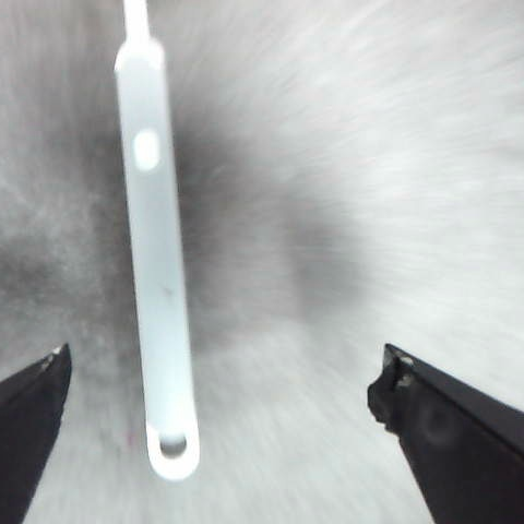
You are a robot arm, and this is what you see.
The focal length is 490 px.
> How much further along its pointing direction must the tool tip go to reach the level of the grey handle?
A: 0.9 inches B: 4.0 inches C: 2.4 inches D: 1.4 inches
C
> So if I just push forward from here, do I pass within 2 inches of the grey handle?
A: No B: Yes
B
